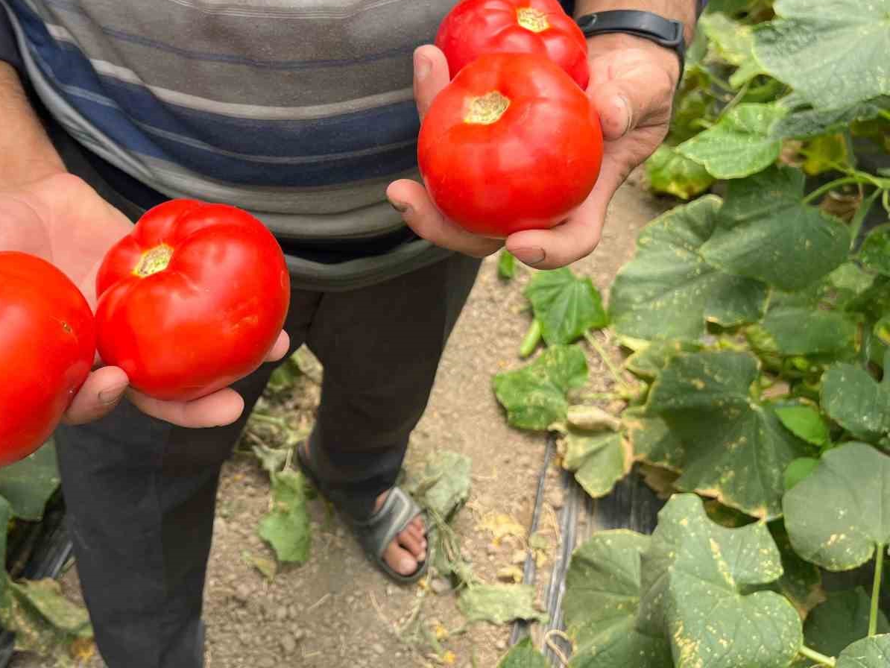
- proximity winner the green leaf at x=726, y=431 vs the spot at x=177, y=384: spot at x=177, y=384
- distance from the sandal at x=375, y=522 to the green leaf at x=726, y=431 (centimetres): 29
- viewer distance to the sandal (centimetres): 119
